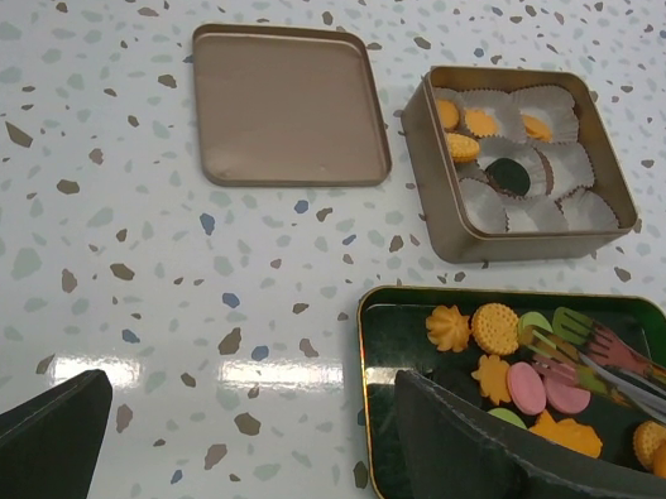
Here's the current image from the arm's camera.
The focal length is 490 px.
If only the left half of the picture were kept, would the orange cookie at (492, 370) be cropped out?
Yes
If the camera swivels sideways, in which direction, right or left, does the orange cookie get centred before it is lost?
Right
